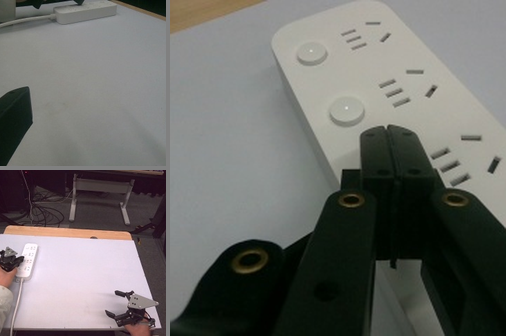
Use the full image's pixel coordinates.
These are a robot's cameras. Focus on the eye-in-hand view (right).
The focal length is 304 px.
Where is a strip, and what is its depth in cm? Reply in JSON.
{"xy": [488, 174], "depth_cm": 10.8}
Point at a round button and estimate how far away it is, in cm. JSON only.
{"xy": [345, 110], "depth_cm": 12.7}
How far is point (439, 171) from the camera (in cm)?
11.0
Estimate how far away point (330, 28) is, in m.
0.161
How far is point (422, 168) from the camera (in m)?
0.083
